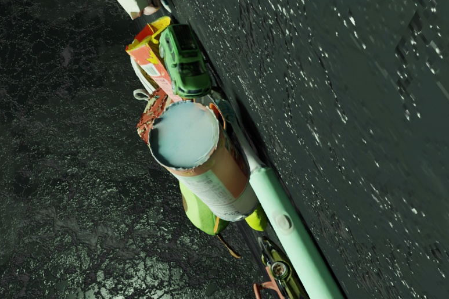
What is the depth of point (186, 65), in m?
0.559
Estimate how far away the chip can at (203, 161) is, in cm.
57.2
